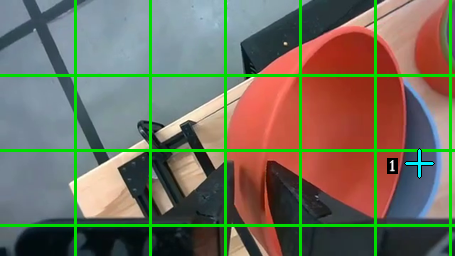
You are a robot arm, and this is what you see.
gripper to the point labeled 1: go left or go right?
Right
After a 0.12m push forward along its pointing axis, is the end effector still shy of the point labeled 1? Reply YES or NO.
NO
